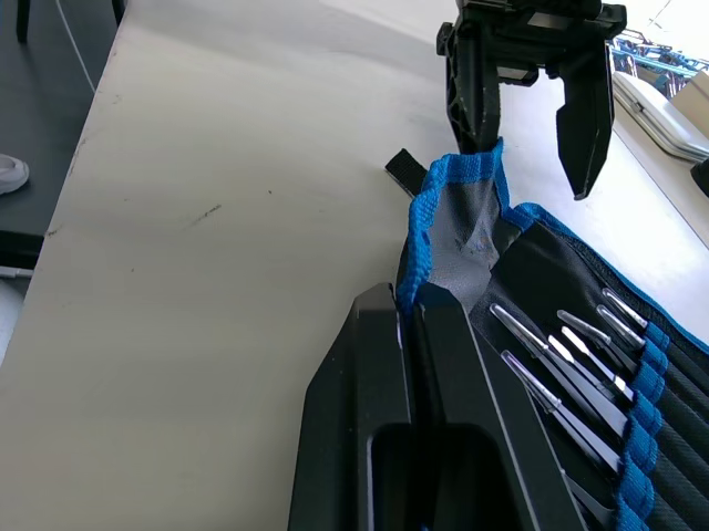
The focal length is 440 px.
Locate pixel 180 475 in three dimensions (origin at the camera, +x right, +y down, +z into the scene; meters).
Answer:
(-0.039, 0.048, 0.096)

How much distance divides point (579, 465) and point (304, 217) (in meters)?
0.123

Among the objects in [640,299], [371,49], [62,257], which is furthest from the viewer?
[371,49]

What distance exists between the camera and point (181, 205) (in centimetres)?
14.5

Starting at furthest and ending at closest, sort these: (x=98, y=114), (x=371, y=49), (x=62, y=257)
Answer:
(x=371, y=49), (x=98, y=114), (x=62, y=257)

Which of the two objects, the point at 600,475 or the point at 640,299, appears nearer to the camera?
the point at 600,475

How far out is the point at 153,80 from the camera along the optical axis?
181 millimetres

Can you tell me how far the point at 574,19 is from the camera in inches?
6.85

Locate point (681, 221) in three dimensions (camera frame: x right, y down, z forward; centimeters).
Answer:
(23.2, -2.9, 30.1)

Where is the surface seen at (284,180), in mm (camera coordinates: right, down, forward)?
(-28, -33, 172)

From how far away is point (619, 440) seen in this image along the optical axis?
5.50 inches

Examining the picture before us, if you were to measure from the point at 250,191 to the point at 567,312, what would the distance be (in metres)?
0.132

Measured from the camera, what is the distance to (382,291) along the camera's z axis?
8.6cm

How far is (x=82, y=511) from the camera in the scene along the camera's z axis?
8.5 cm

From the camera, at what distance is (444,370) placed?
0.063 m

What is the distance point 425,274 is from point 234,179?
0.098 metres

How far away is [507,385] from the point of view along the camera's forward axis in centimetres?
6.5

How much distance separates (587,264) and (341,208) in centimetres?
11.7

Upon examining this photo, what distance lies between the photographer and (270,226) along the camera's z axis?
0.154 metres

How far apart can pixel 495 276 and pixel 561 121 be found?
0.089m

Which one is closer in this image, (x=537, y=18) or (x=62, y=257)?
(x=62, y=257)

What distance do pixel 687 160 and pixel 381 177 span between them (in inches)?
14.81
